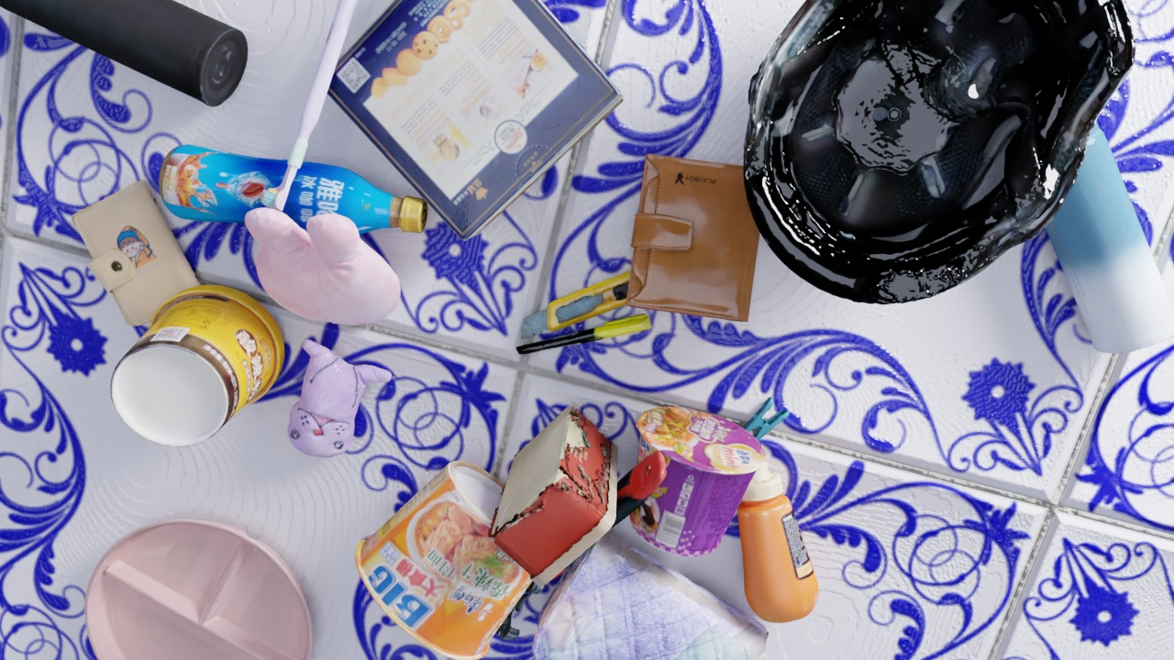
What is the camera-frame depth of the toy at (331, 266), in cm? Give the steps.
Opposite edges: (257, 274), (396, 274)
True size across the line of sight: about 11.6 cm
Size in the image = 396 - 257 = 139 px
Focal length: about 840 px
Distance = focal length * true size / size in the image = 840 * 11.6 / 139 = 70.1 cm
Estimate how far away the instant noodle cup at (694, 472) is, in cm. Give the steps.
Opposite edges: (695, 409), (695, 556)
True size across the line of sight: about 12.8 cm
Size in the image = 556 - 409 = 147 px
Distance = focal length * true size / size in the image = 840 * 12.8 / 147 = 73.1 cm
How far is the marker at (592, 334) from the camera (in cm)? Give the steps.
Opposite edges: (518, 353), (650, 320)
True size across the line of sight: about 12.2 cm
Size in the image = sqrt((650 - 518)^2 + (353 - 320)^2) = 136 px
Distance = focal length * true size / size in the image = 840 * 12.2 / 136 = 75.4 cm
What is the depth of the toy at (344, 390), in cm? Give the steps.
Opposite edges: (342, 358), (305, 454)
True size across the line of sight: about 9.4 cm
Size in the image = sqrt((342 - 305)^2 + (454 - 358)^2) = 103 px
Distance = focal length * true size / size in the image = 840 * 9.4 / 103 = 76.7 cm
